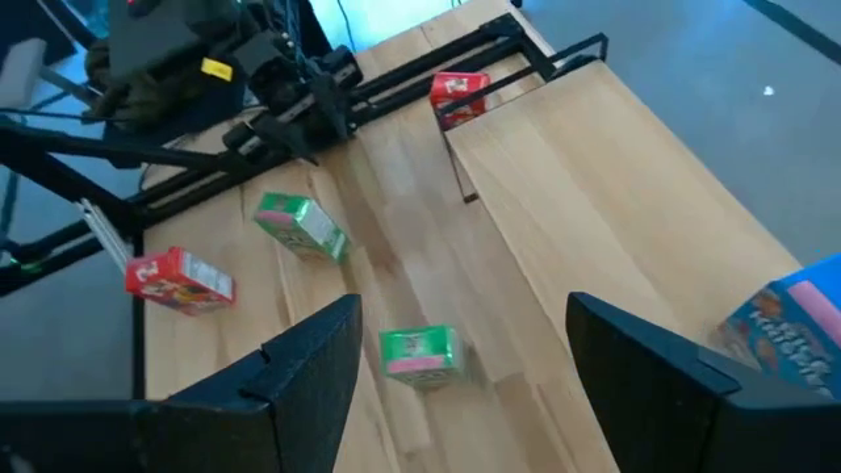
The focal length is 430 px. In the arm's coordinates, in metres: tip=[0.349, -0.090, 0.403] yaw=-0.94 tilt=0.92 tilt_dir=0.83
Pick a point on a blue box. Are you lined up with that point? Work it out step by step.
Blue box: pixel (781, 333)
Spot straight below the gripper: (534, 447)
Error right in the picture ≈ 0.150 m
Error up in the picture ≈ 0.036 m
Picture right, in the arm's axes = (cos(yaw), sin(yaw)) = (cos(-0.94), sin(-0.94)) = (0.590, -0.808)
Picture up, in the arm's axes = (-sin(yaw), cos(yaw)) = (0.808, 0.590)
Move = error right × picture right + error up × picture up = 0.150 × (0.590, -0.808) + 0.036 × (0.808, 0.590) = (0.118, -0.100) m
Goal = tip + move = (0.349, -0.090) + (0.118, -0.100) = (0.467, -0.190) m
Distance to move = √(0.118² + (-0.100)²) = 0.155 m
Lined up (within 0.02 m)? 0.155 ≥ 0.02, so no
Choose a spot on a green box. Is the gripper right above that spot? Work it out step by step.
Green box: pixel (291, 216)
Spot straight below the gripper: (534, 447)
Error right in the picture ≈ -0.254 m
Error up in the picture ≈ 0.245 m
Picture right, in the arm's axes = (cos(yaw), sin(yaw)) = (cos(-0.94), sin(-0.94)) = (0.590, -0.808)
Picture up, in the arm's axes = (-sin(yaw), cos(yaw)) = (0.808, 0.590)
Move = error right × picture right + error up × picture up = -0.254 × (0.590, -0.808) + 0.245 × (0.808, 0.590) = (0.048, 0.350) m
Goal = tip + move = (0.349, -0.090) + (0.048, 0.350) = (0.397, 0.260) m
Distance to move = √(0.048² + 0.350²) = 0.353 m
Lined up (within 0.02 m)? 0.353 ≥ 0.02, so no
